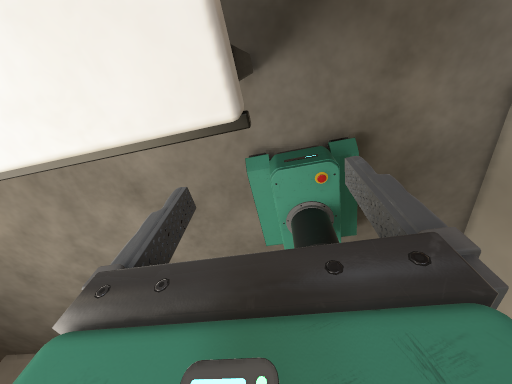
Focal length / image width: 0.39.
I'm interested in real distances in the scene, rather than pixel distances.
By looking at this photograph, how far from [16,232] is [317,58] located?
2.00 m

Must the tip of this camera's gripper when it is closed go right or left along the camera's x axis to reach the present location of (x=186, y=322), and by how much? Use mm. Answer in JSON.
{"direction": "left", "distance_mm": 24}

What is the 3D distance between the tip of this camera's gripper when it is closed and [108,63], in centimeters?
18.8

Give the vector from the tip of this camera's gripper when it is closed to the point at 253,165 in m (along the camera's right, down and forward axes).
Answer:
(-0.017, -0.109, 0.763)

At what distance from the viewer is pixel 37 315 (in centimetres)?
189.3

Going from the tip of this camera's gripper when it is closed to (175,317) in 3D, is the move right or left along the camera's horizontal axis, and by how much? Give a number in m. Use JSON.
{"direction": "left", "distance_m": 0.026}

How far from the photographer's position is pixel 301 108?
35.12 inches

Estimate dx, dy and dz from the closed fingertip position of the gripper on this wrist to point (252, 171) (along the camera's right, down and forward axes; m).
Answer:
(-0.021, -0.083, 0.759)

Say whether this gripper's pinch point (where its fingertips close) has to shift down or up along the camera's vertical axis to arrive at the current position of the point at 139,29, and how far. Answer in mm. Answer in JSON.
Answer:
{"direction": "up", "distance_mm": 135}

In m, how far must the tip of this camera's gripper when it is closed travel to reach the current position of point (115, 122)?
0.18

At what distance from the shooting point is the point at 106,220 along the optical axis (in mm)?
1269

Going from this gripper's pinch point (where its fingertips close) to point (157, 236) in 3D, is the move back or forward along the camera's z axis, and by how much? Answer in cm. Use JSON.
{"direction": "back", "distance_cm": 3.9}

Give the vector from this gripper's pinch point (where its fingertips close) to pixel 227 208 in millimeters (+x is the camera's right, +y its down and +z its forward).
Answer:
(-164, 97, 1027)

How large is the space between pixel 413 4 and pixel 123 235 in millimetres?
1739

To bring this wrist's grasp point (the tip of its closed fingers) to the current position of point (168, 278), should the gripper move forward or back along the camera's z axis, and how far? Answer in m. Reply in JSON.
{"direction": "back", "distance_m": 0.087}

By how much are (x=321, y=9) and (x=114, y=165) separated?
1.12m

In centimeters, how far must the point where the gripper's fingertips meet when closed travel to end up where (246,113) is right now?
14.5

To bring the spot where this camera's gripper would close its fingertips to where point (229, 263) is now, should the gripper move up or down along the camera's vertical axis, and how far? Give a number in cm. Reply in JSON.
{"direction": "down", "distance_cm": 2.7}

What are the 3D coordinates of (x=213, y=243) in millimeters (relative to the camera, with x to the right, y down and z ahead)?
(-265, 322, 1325)

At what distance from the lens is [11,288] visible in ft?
5.55
